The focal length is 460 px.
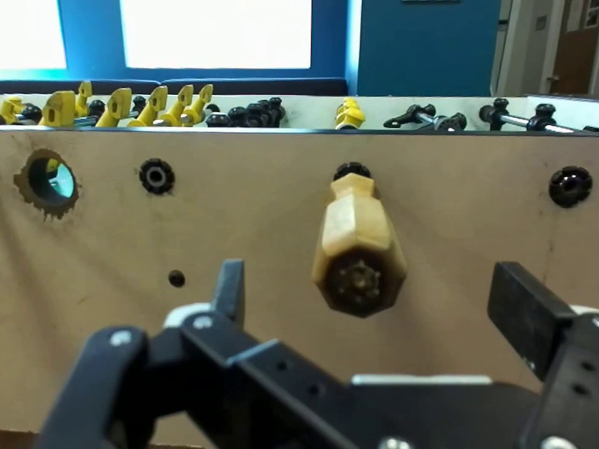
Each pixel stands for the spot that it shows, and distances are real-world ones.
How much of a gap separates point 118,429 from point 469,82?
1804 millimetres

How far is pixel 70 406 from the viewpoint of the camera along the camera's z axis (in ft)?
0.28

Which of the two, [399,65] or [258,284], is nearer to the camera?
[258,284]

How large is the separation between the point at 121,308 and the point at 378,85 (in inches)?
59.81

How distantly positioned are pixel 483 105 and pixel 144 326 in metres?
0.78

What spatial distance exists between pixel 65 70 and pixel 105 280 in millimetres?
2662

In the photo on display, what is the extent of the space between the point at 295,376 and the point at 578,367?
0.06 m

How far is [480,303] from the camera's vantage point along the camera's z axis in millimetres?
349

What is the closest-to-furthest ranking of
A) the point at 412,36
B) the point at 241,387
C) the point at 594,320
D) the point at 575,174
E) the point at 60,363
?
the point at 241,387, the point at 594,320, the point at 575,174, the point at 60,363, the point at 412,36

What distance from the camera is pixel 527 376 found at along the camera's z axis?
36.0 centimetres

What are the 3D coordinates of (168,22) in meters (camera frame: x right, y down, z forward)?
(-0.747, -1.153, 2.586)

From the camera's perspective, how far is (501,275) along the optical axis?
0.511 ft

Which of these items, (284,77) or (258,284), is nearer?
(258,284)

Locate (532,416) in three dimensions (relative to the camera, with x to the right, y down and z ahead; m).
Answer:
(0.039, 0.032, 0.078)

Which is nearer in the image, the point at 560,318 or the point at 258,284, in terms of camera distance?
the point at 560,318

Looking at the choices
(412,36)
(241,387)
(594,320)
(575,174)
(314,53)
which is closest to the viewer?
(241,387)

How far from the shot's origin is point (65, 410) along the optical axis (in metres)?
0.08

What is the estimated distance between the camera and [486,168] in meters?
0.33

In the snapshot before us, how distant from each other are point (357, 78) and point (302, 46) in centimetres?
112.8

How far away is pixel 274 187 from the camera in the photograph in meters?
0.34

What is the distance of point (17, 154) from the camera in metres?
0.34

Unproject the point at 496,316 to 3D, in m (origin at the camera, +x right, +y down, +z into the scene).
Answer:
(0.067, 0.031, 0.158)

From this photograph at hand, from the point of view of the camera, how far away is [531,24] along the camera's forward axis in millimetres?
3599
